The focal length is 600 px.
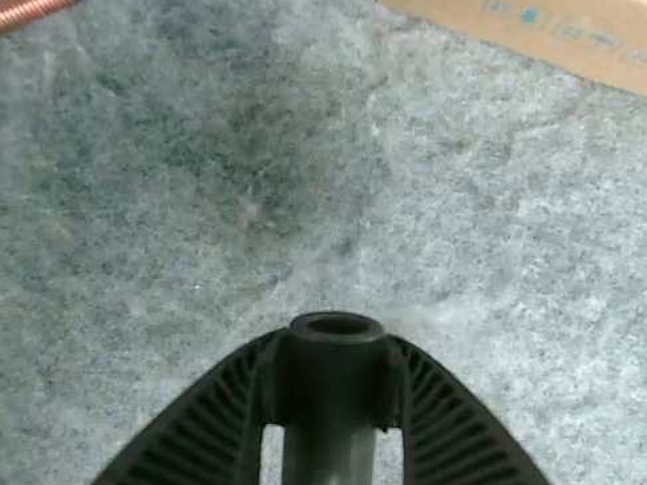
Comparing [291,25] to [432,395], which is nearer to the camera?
[432,395]

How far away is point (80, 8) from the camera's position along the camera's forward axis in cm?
19.7

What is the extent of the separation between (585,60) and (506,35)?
2.6 centimetres

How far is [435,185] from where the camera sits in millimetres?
191

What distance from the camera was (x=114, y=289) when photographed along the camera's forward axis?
0.19 metres

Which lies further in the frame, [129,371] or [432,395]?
[129,371]

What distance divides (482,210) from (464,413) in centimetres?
10.2

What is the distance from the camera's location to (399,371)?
0.372ft

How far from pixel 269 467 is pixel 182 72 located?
0.414 ft

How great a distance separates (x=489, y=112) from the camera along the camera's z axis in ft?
0.63

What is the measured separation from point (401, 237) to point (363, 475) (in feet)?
0.28

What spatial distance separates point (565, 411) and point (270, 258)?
4.15 inches

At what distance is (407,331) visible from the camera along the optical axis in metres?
0.19

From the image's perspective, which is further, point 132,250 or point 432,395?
point 132,250

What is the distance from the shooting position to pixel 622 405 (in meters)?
0.19

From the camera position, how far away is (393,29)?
196 millimetres

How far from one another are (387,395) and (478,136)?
0.350 ft

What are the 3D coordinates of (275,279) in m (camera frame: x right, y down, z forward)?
(-0.015, 0.012, 0.190)

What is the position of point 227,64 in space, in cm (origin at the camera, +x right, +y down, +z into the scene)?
(-3.1, -5.7, 19.5)

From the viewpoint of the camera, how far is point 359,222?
0.19 meters

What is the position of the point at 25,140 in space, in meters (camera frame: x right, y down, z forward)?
(-0.092, -0.032, 0.195)
